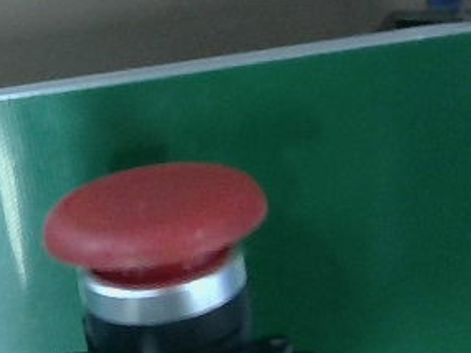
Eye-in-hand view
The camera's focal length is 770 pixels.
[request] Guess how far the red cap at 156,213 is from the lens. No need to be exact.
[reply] Close to 0.14 meters.
